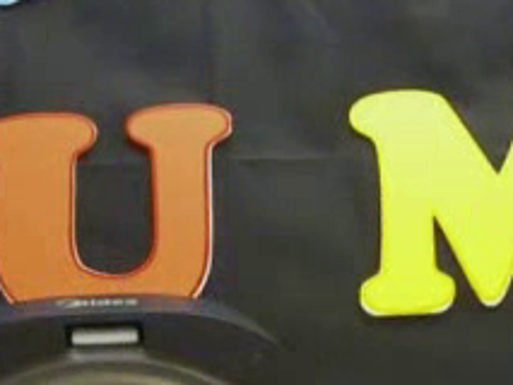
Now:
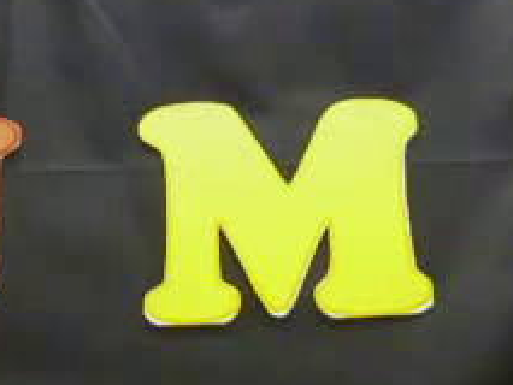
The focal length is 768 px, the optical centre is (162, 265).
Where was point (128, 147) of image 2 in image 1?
[340, 136]
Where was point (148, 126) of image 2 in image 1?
[359, 114]
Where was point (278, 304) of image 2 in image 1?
[490, 293]
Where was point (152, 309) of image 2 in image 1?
[369, 299]
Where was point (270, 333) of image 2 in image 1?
[482, 322]
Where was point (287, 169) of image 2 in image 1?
[496, 159]
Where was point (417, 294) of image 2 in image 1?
out of view
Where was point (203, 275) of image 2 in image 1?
[418, 265]
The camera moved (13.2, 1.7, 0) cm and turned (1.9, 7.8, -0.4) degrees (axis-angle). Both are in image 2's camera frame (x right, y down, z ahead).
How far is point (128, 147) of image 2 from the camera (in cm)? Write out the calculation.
Match in image 1: (340, 136)
Lens distortion: too large to triangulate
Depth by eye ≈ 89.1 cm
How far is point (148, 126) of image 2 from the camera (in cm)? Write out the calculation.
Match in image 1: (359, 114)
Lens distortion: too large to triangulate
Depth by eye ≈ 89.2 cm
